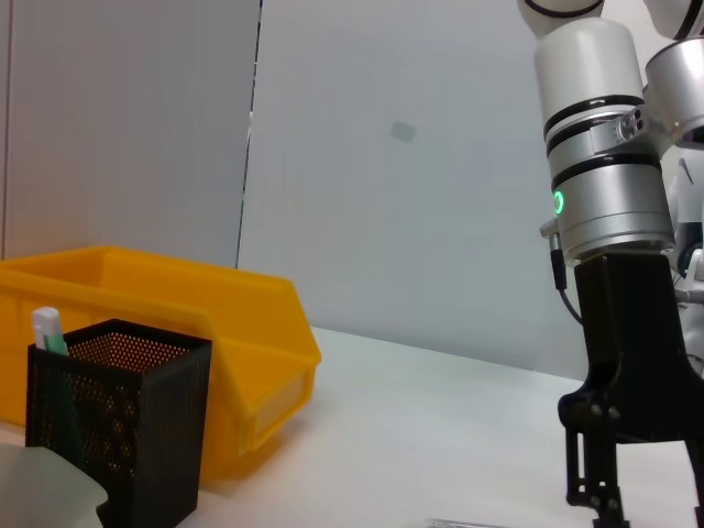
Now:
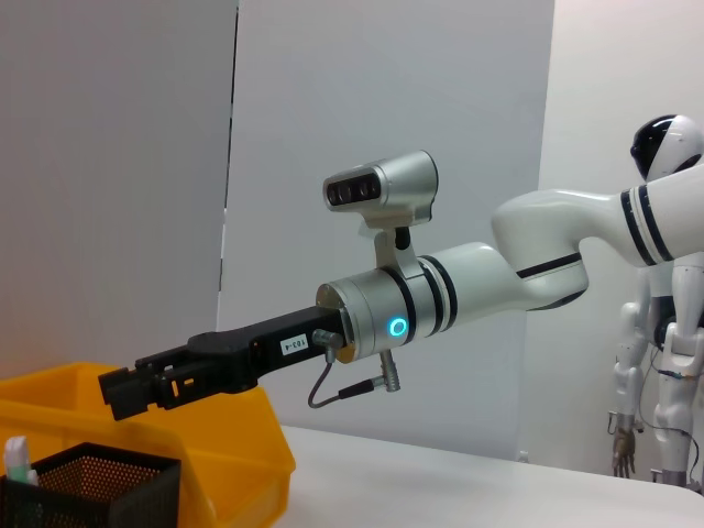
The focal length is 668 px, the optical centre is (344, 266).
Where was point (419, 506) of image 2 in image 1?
[439, 406]
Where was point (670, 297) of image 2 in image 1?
[698, 224]
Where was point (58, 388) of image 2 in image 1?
[84, 269]
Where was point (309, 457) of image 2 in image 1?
[330, 355]
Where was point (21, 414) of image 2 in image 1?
[48, 288]
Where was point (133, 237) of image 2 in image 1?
[160, 120]
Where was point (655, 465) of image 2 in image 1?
hidden
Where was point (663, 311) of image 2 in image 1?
[690, 237]
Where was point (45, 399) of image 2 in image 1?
[71, 279]
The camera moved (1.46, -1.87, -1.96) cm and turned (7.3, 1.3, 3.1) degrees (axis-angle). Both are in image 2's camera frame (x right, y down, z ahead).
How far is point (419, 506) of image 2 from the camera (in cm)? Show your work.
In image 1: (439, 406)
Lens distortion: small
Corrected for the turn = (439, 406) rotated by (-7.3, -1.3, -3.1) degrees = (437, 492)
Parallax in x = 437 − 419 = 18 px
Pixels from centre = 437 − 344 = 93 px
Depth = (focal length × move right − pixels from centre × move ahead) ÷ parallax = (668 × 1.46 − 93 × (-1.96)) ÷ 18 = (975.28 − (-182.28)) ÷ 18 = 1157.56 ÷ 18 = 64.3 cm
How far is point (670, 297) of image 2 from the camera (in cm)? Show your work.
In image 1: (698, 224)
Lens distortion: small
Corrected for the turn = (698, 224) rotated by (-7.3, -1.3, -3.1) degrees = (678, 291)
Parallax in x = 678 − 670 = 8 px, too small to triangulate
Depth ≈ 203.5 cm
